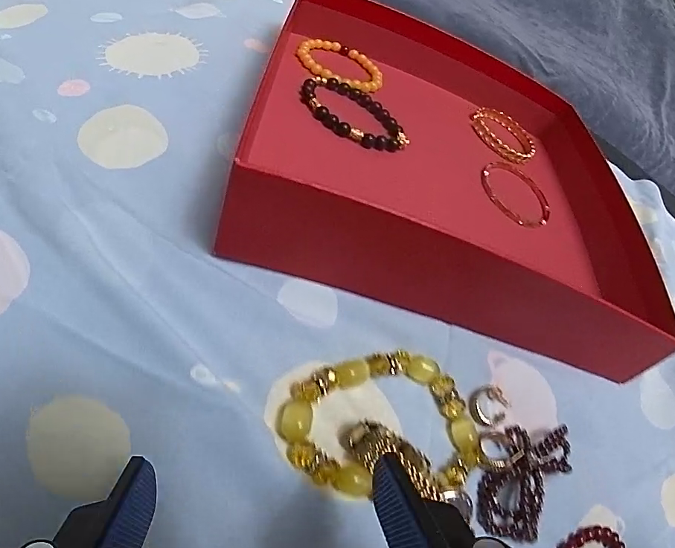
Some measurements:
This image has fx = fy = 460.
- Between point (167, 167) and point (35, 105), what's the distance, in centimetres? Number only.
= 8.9
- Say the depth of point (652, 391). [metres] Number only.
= 0.241
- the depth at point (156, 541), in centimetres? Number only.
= 10.7
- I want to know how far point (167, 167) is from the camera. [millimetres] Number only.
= 195
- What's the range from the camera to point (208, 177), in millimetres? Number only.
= 199
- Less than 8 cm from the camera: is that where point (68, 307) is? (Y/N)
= N
